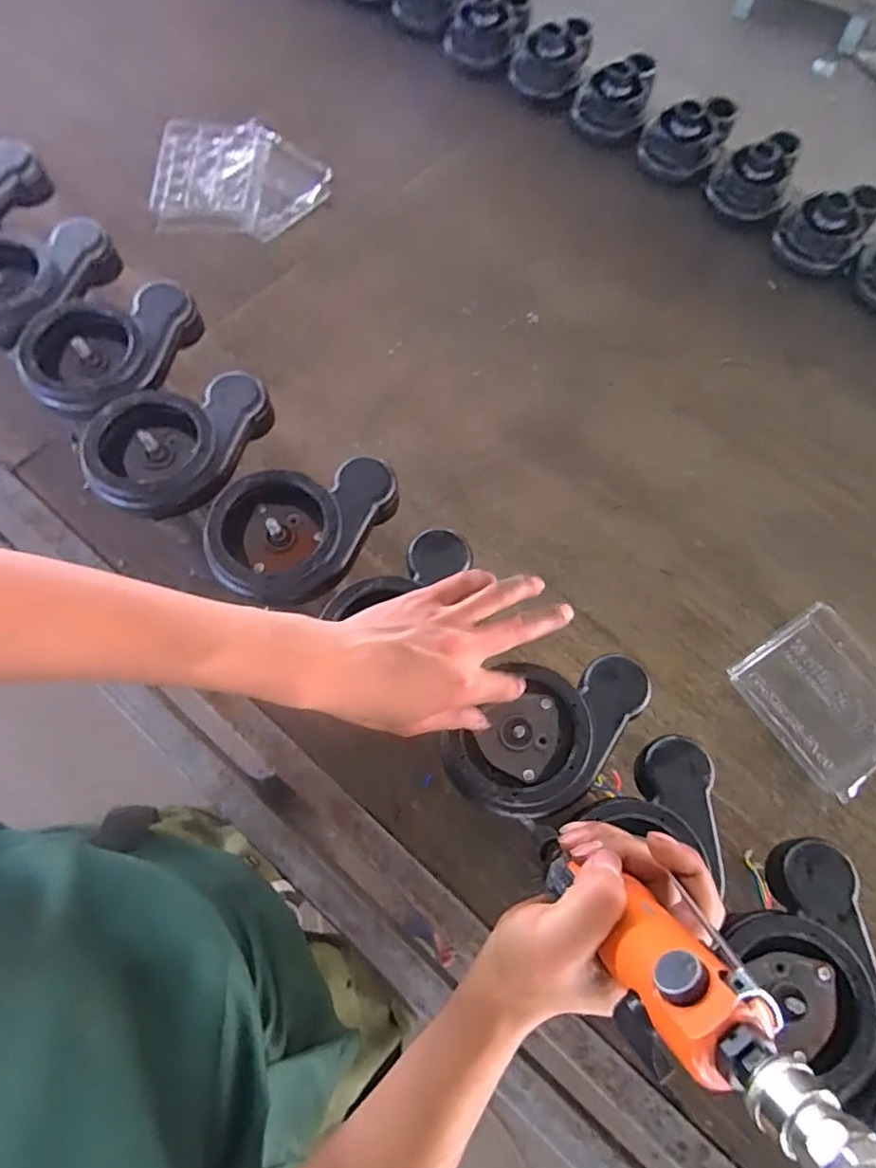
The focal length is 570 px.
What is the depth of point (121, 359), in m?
0.527
